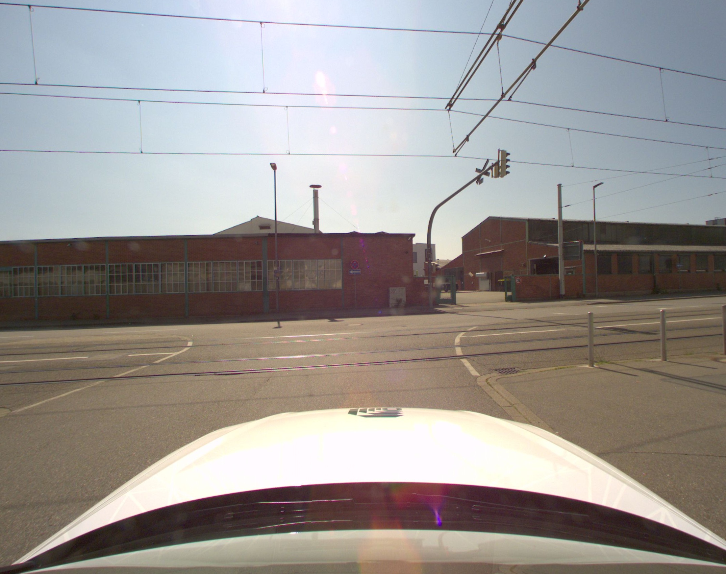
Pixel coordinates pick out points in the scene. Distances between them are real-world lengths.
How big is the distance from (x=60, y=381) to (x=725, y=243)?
60.9 metres

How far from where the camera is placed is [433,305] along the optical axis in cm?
2316

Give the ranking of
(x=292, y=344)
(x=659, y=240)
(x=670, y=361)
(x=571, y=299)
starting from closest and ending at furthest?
(x=670, y=361) < (x=292, y=344) < (x=571, y=299) < (x=659, y=240)

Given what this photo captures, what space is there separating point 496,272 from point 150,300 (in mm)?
33654

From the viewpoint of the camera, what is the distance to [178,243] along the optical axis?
849 inches

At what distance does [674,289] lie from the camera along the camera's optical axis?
29313 millimetres

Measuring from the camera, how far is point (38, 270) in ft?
72.8

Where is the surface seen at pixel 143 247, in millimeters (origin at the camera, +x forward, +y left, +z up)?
(21557, 14189, 2499)

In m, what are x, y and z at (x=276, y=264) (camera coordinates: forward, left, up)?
(21.19, 5.56, 1.46)

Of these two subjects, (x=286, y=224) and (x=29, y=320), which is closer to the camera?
(x=29, y=320)

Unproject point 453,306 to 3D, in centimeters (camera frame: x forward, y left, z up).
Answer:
(2234, -618, -130)

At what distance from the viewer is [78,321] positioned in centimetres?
2132

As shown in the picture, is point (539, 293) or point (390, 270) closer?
point (390, 270)

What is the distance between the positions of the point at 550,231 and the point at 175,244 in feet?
111

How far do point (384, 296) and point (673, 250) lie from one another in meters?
27.8

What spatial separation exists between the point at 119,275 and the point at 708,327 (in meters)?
28.6

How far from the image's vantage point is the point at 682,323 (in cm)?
1007

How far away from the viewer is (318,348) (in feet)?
26.6

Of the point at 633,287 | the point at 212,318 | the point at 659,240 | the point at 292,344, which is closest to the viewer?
the point at 292,344

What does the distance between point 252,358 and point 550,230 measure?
34.7 meters

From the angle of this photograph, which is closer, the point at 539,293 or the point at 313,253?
the point at 313,253

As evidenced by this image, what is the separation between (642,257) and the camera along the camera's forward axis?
28.4 meters

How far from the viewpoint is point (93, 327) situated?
18.8 meters
